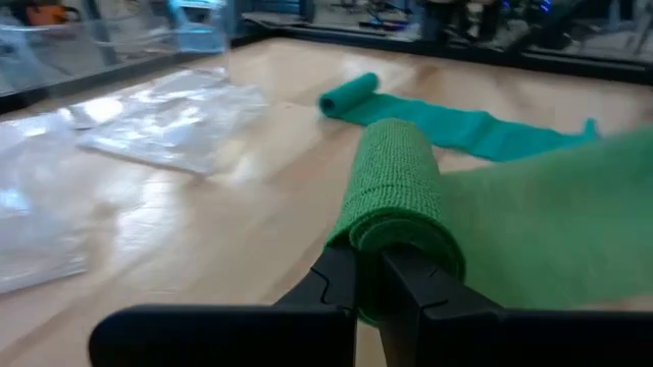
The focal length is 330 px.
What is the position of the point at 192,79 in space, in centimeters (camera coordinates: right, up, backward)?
(-21.1, 16.6, -50.9)

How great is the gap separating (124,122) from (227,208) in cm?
22.1

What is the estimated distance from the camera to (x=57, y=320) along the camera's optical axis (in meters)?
0.18

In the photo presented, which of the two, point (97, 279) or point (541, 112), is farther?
point (541, 112)

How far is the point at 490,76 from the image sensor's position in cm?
52.9

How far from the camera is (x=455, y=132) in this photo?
35.7 cm

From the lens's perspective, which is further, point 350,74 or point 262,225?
point 350,74

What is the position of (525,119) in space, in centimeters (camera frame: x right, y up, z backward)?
(23.6, 7.9, -39.2)

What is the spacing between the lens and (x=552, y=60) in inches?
21.16

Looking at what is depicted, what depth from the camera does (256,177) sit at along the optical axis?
0.29 metres

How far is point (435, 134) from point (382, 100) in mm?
109

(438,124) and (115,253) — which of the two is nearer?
(115,253)

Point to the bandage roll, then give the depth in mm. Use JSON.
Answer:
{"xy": [398, 194], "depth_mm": 96}

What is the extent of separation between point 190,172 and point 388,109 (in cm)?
24.3

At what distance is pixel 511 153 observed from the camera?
32.1 cm

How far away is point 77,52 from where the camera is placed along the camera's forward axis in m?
0.38

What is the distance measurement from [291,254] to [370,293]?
134mm

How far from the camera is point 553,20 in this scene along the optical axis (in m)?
0.52
